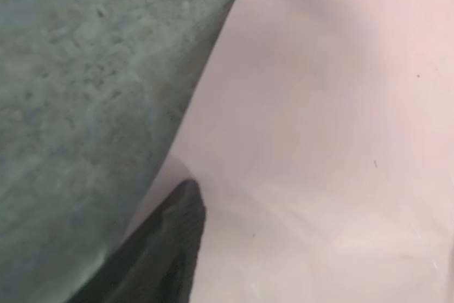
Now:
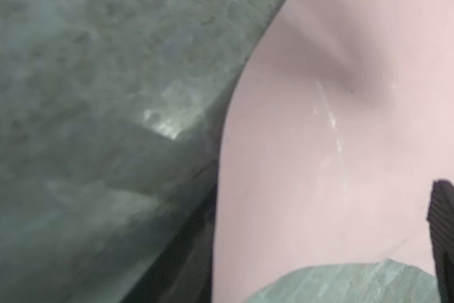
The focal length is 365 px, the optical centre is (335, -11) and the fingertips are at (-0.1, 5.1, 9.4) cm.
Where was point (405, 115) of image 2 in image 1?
[324, 242]
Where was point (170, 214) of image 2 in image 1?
out of view
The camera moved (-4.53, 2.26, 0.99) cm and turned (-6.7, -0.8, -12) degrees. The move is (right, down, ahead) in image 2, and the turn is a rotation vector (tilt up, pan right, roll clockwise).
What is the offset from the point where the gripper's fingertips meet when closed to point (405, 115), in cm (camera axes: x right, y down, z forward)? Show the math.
Match in image 1: (324, 242)
Lens distortion: small
Without the rotation = (324, 242) rotated by (6.7, 0.8, 12) degrees = (285, 177)
Parallax in x = 285 - 405 = -120 px
Pixels from centre = 285 - 335 = -50 px
Depth = (focal length * move right - pixels from centre * move ahead) / parallax = (365 * (-4.53) - (-50) * 0.99) / (-120) = (-1653.45 - (-49.5)) / (-120) = -1603.95 / (-120) = 13.4 cm
Right of the camera: about 2.6 cm
Down from the camera: about 4.3 cm
From the fingertips = (right, down, depth) - fingertips = (2.6, 4.3, 13.4) - (-0.1, 5.1, 9.4) = (2.7, -0.8, 4.0) cm
Is that point where the fingertips would close? no
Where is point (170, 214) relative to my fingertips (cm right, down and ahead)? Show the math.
Match in image 1: out of view, so can't triangulate
Depth: about 8.7 cm
Right of the camera: about -3.9 cm
Down from the camera: about 5.0 cm
From the fingertips = (right, down, depth) - fingertips = (-3.9, 5.0, 8.7) - (-0.1, 5.1, 9.4) = (-3.8, -0.1, -0.7) cm
Is that point where the fingertips would close? maybe
